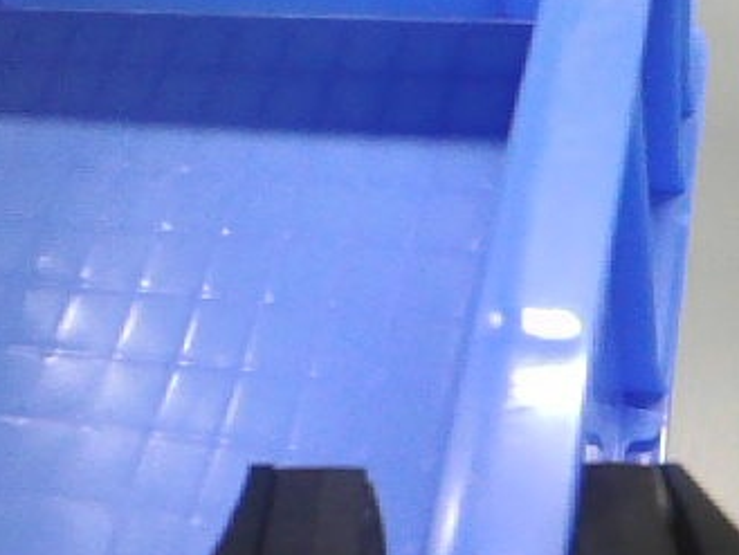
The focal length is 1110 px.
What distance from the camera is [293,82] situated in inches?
14.25

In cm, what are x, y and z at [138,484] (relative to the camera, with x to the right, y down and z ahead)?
(-6.0, 5.4, 30.1)

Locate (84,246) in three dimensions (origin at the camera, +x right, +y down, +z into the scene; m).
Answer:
(-0.089, -0.010, 0.357)

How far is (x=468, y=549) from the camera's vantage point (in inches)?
4.45

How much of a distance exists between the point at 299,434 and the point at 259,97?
12.0cm

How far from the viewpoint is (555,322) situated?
4.01 inches

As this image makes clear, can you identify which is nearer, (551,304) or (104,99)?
(551,304)

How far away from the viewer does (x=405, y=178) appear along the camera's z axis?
0.35 metres

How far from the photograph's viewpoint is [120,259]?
0.35 meters

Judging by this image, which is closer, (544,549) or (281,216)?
(544,549)

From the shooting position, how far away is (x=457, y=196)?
331 millimetres

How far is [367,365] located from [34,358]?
99 mm

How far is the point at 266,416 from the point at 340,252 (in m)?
0.06

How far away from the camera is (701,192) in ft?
1.43

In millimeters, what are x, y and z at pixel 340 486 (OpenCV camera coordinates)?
(-3, 20, 109)

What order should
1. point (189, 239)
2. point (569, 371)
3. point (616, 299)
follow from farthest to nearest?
point (189, 239), point (616, 299), point (569, 371)

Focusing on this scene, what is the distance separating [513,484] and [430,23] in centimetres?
28.7

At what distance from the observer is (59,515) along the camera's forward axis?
294mm

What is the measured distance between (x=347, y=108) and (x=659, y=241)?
107mm

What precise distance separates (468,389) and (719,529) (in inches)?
1.13

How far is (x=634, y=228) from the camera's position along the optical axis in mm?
189

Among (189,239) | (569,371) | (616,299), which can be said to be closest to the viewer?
(569,371)
